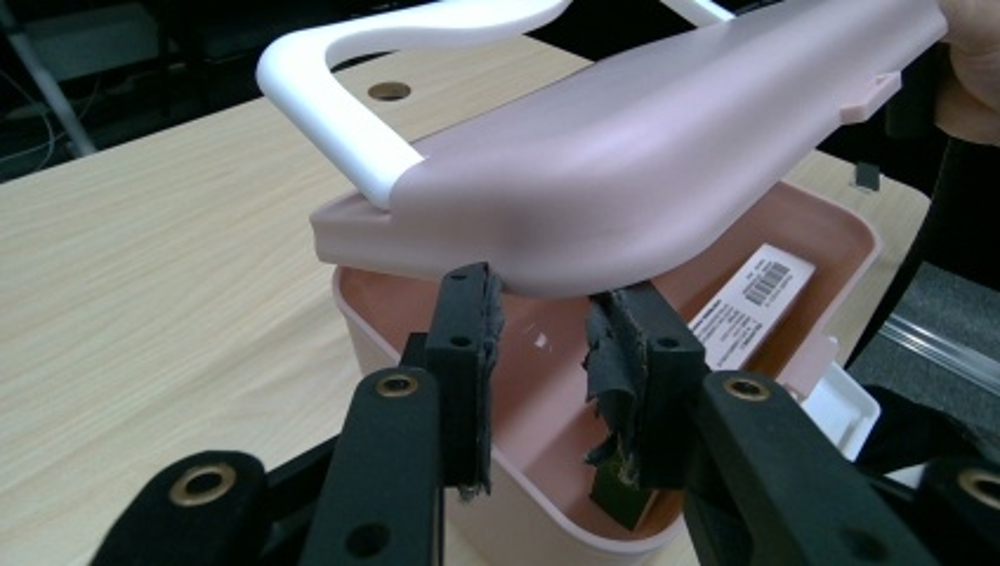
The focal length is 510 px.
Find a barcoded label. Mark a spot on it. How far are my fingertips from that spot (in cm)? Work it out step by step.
Where the fingertips would meet: at (546, 312), depth ~ 11.2 cm
Barcoded label: at (755, 288), depth ~ 25.1 cm
Ahead = object depth - fingertip depth = 25.1 - 11.2 = 13.9 cm
Right of the fingertips ~ 11.7 cm
Down from the fingertips ~ -0.3 cm
Straight-line distance = sqrt(ahead**2 + right**2 + down**2) = sqrt(13.9**2 + 11.7**2 + (-0.3)**2) = 18.2 cm
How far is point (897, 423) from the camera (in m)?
0.368
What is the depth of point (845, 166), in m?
0.510
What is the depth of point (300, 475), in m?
0.065
